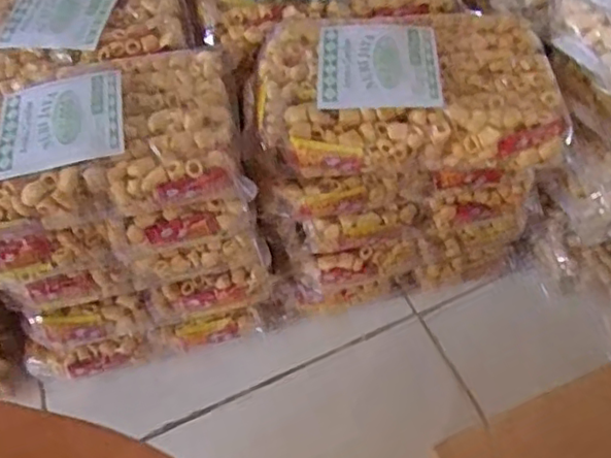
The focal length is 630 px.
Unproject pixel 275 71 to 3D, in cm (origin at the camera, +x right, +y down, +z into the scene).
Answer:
(-2.6, -13.7, 54.4)

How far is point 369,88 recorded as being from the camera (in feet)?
1.696

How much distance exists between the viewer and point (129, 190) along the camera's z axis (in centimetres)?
49.5

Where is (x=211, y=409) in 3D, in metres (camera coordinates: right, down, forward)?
(-0.096, 0.184, 0.672)

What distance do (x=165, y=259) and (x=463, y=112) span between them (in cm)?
29.1

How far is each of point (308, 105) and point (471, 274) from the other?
0.316 metres

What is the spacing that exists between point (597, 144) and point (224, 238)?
0.348m

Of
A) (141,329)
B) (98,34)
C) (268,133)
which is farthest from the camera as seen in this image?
(141,329)

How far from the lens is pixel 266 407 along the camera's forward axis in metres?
0.680

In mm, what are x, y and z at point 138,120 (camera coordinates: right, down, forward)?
(-138, -90, 525)

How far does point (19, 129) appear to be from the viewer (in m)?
0.515

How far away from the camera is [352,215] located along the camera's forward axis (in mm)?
595

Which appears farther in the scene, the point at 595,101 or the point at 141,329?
the point at 141,329

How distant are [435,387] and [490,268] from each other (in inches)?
5.92

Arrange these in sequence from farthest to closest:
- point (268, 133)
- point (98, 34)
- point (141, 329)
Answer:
1. point (141, 329)
2. point (98, 34)
3. point (268, 133)

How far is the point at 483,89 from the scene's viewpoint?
20.66 inches

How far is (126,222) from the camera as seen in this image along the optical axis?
21.02 inches

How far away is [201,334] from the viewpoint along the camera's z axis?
67.8 centimetres

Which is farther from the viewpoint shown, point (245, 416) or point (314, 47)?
point (245, 416)

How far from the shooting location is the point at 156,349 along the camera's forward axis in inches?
27.43

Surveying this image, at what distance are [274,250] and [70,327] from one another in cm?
20.8

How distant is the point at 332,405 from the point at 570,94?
393 millimetres

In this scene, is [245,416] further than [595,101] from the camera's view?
Yes
